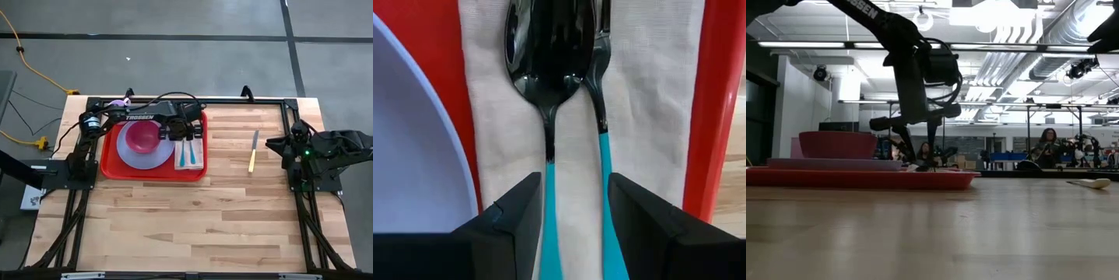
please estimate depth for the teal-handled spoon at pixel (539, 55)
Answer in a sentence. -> The teal-handled spoon at pixel (539, 55) sits about 120 mm away.
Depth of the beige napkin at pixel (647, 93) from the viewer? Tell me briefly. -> 141 mm from the camera.
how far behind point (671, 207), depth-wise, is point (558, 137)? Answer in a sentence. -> It's 64 mm farther away.
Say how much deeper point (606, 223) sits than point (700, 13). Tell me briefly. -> 27 mm.
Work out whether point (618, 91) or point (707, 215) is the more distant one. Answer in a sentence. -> I'd go with point (707, 215).
